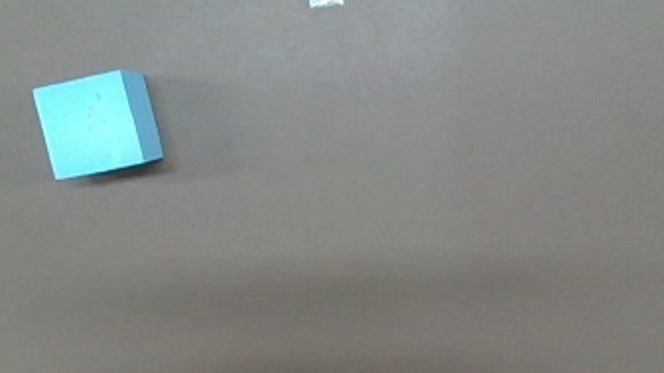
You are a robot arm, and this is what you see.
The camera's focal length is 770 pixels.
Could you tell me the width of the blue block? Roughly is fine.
3 inches.
